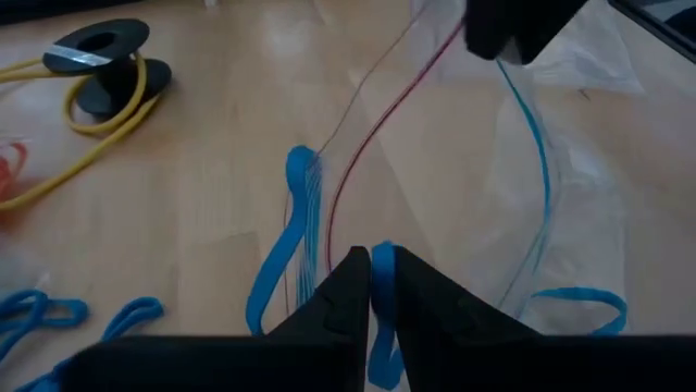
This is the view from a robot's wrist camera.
Swiping the blue strip seen at [300, 157] away from the gripper: right or left, from the camera's view?
Left.
Does nudging the black spool seen at [92, 52] on its right side, as the camera sees it, move it closer or farther, relative to the blue strip seen at [300, 157]?
Farther.
